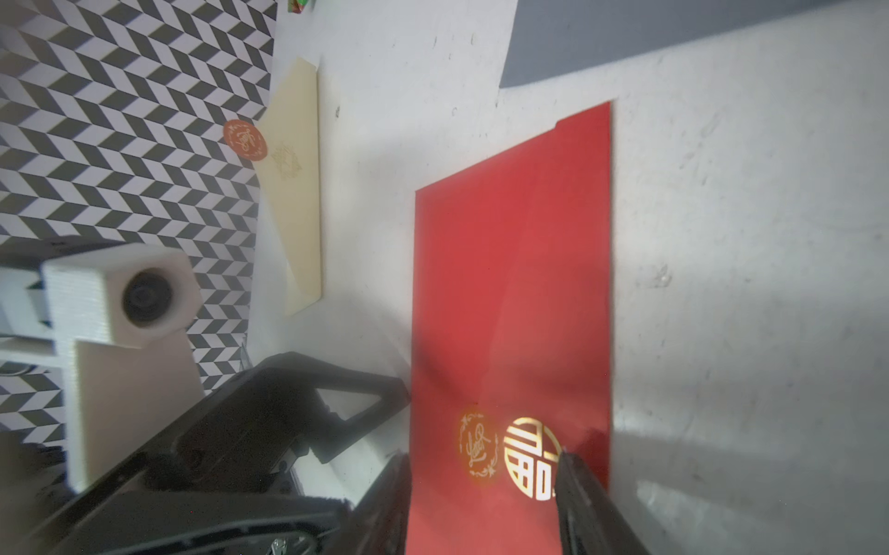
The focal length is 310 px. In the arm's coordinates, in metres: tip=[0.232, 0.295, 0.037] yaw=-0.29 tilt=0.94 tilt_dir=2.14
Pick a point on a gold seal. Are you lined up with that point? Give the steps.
Gold seal: at (529, 461)
Spot straight below the gripper: (520, 442)
Error right in the picture: about 0.004 m
Error up in the picture: about -0.005 m
Picture right, in the arm's axes = (cos(yaw), sin(yaw)) = (cos(-0.29), sin(-0.29)) = (0.958, -0.286)
Picture up, in the arm's axes = (-sin(yaw), cos(yaw)) = (0.286, 0.958)
Move = error right * picture right + error up * picture up = 0.004 * (0.958, -0.286) + (-0.005) * (0.286, 0.958) = (0.002, -0.006) m
Goal = tip + move = (0.232, 0.295) + (0.002, -0.006) = (0.234, 0.289) m
Length of the move = sqrt(0.002^2 + (-0.006)^2) = 0.006 m
Lined up (within 0.02 m)? 0.006 < 0.02, so yes
